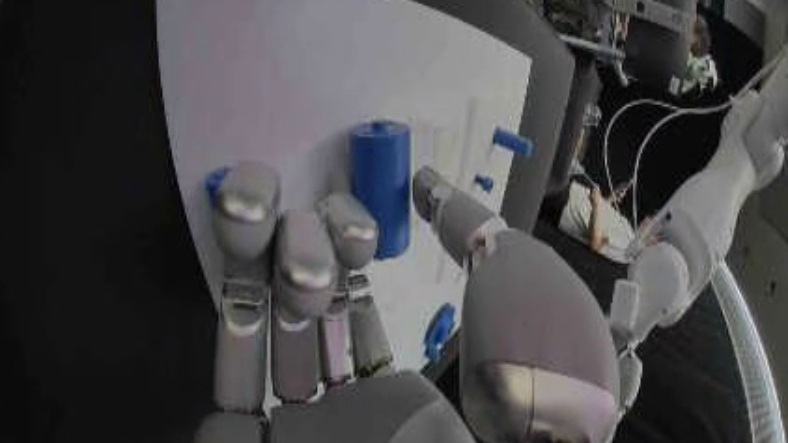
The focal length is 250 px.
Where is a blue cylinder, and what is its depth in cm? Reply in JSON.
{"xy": [379, 152], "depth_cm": 12.4}
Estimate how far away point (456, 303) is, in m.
0.37
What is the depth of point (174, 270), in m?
0.09
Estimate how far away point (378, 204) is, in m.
0.14
